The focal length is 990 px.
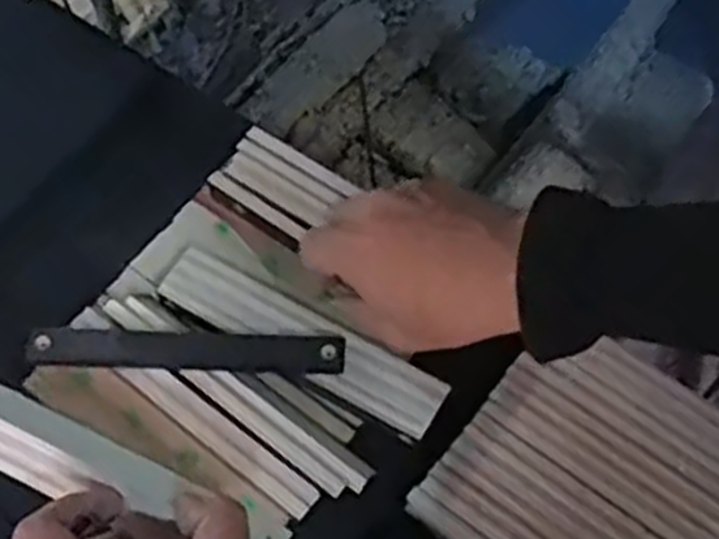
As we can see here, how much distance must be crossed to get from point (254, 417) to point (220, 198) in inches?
5.95

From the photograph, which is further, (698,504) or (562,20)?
(562,20)

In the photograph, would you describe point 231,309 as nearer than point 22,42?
Yes

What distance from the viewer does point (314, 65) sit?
784mm

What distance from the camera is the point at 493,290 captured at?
0.427 metres

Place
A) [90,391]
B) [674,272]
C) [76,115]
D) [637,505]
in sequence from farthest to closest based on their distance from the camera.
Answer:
[76,115]
[90,391]
[637,505]
[674,272]

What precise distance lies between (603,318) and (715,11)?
3.038ft

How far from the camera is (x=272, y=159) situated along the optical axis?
61.1cm

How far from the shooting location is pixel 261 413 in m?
0.527

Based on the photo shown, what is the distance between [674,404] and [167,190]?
325 mm

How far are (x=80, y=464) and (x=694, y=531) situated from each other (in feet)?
0.989

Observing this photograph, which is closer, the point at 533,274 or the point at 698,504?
the point at 533,274

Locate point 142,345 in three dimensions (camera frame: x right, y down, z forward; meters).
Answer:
(-0.120, 0.042, 0.546)

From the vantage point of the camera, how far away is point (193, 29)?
132.4 cm

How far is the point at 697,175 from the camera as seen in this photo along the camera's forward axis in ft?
4.477

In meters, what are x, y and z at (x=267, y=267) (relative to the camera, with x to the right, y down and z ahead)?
(-0.055, -0.001, 0.593)

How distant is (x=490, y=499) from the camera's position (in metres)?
0.503

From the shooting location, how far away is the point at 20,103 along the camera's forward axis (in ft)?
2.098

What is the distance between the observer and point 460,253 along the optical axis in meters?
0.434

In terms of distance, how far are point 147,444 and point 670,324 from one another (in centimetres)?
28.4

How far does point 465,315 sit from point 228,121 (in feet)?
0.926

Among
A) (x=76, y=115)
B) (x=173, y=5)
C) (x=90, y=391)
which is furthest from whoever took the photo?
(x=173, y=5)

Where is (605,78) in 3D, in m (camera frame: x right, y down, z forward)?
(0.190, -0.148, 0.771)
